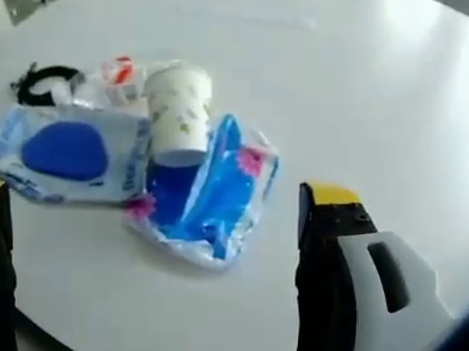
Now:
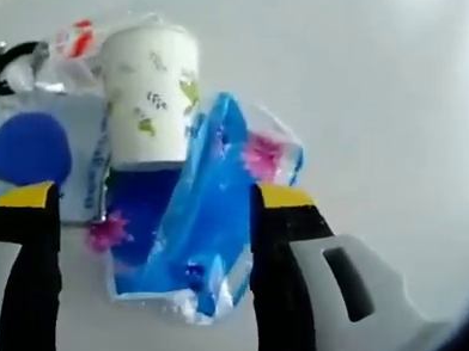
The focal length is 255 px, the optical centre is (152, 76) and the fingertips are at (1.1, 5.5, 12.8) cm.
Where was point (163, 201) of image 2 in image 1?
[185, 184]
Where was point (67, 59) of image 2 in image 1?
[111, 84]
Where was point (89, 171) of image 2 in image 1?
[127, 164]
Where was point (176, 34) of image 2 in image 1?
[200, 74]
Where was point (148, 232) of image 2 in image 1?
[173, 205]
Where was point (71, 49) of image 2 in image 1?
[115, 77]
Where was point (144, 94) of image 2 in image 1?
[183, 109]
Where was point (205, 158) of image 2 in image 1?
[215, 155]
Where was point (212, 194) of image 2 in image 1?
[218, 182]
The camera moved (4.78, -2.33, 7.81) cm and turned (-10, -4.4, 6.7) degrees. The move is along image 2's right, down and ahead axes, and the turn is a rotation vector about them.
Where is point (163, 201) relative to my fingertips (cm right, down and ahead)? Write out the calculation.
Same point in image 1: (185, 184)
Lens distortion: large, but it mostly cancels out here
Corrected for the turn = (185, 184) rotated by (10, 4.4, -6.7) degrees = (212, 130)
Shift in y = 130 - 201 = -71 px
Pixels from centre = 130 - 76 = 54 px
Depth = (focal length * move down - pixels from centre * move ahead) / shift = (255 * (-2.33) - 54 * 7.81) / (-71) = (-594.15 - 421.74) / (-71) = -1015.89 / (-71) = 14.3 cm
Right of the camera ~ 0.7 cm
Down from the camera ~ 7.6 cm
Offset = (right, down, depth) - fingertips = (0.7, 7.6, 14.3) - (1.1, 5.5, 12.8) = (-0.4, 2.1, 1.5) cm
Between the fingers? no
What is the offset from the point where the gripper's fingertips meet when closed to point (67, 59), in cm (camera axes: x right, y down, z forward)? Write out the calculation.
Same point in image 1: (111, 84)
Lens distortion: small
Corrected for the turn = (111, 84) rotated by (10, 4.4, -6.7) degrees = (129, 43)
Shift in x = 129 - 67 = 62 px
Pixels from centre = 129 - 152 = -23 px
Depth = (focal length * move right - pixels from centre * move ahead) / shift = (255 * 4.78 - (-23) * 7.81) / 62 = (1218.9 - (-179.63)) / 62 = 1398.53 / 62 = 22.6 cm
Right of the camera ~ -7.8 cm
Down from the camera ~ -1.6 cm
Offset = (right, down, depth) - fingertips = (-7.8, -1.6, 22.6) - (1.1, 5.5, 12.8) = (-8.9, -7.1, 9.8) cm
Between the fingers? no
